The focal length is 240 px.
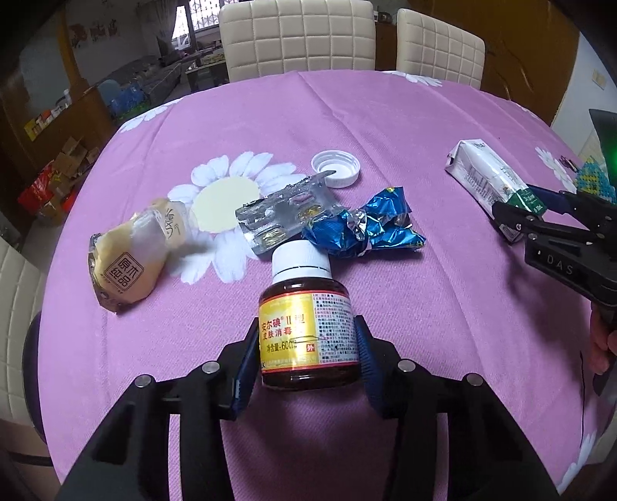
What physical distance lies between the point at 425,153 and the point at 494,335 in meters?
0.19

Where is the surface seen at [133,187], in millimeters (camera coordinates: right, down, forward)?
(-193, -82, 199)

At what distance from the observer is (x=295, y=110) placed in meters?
0.26

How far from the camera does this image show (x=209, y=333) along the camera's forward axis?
0.13 m

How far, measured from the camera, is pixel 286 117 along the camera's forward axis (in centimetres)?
24.6

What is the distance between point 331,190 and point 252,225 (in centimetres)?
6.8

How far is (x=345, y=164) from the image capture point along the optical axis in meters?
0.19

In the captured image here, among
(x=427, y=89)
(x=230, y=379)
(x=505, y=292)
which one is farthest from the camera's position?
(x=427, y=89)

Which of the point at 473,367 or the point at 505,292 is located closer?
the point at 473,367

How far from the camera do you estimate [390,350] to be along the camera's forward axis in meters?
0.09

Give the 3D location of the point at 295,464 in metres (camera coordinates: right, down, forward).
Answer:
(-0.007, 0.105, 0.089)

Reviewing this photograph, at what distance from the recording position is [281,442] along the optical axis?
0.10m

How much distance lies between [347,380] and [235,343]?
0.163 feet

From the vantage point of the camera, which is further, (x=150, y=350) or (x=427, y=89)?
(x=427, y=89)

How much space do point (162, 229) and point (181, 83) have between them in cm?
448.2

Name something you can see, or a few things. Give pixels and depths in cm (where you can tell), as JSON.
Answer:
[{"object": "brown bottle", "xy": [306, 308], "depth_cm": 9.4}, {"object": "silver blister pack", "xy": [285, 215], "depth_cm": 16.1}, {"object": "pink tablecloth", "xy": [385, 115], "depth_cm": 25.3}, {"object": "floor", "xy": [46, 232]}, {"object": "white lid", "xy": [335, 168]}, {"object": "blue foil wrapper", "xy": [366, 227], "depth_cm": 13.0}]

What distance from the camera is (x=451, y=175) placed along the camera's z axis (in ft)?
0.64

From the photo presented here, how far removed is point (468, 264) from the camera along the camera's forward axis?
0.478 ft
